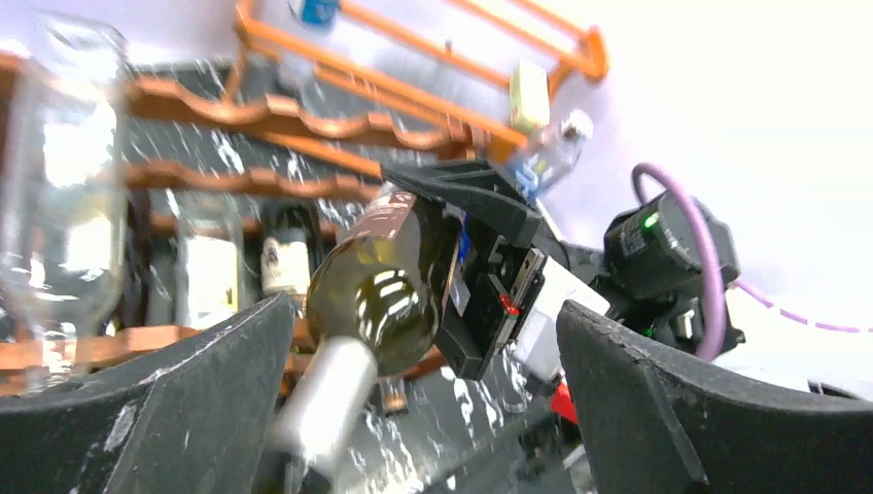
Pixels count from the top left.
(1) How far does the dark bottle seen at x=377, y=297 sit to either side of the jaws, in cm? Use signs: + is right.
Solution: -2.1
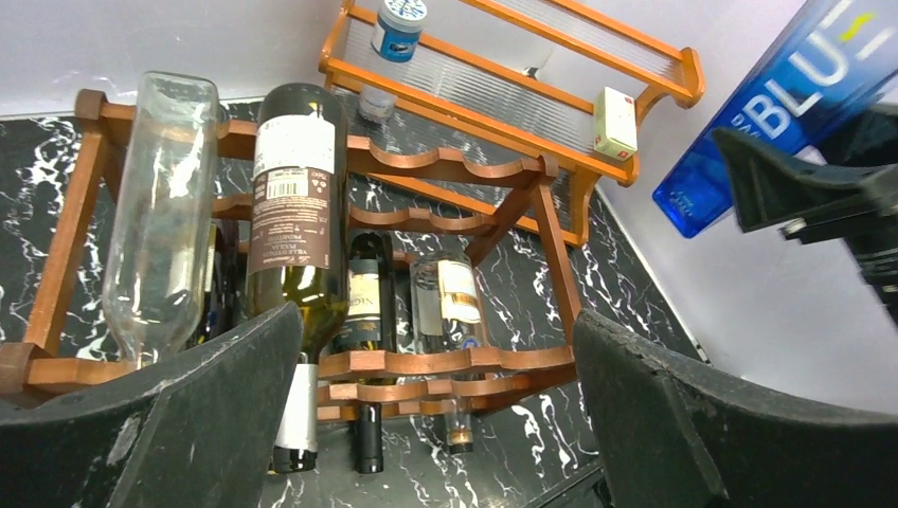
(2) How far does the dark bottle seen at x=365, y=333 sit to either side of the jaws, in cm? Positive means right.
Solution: -8.5
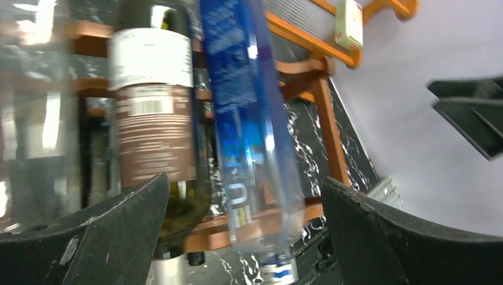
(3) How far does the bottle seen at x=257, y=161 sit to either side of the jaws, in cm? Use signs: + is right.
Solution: +1.2
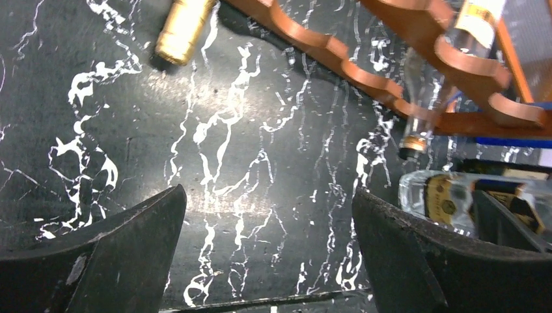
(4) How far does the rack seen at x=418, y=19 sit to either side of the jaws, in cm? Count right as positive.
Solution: +10.9
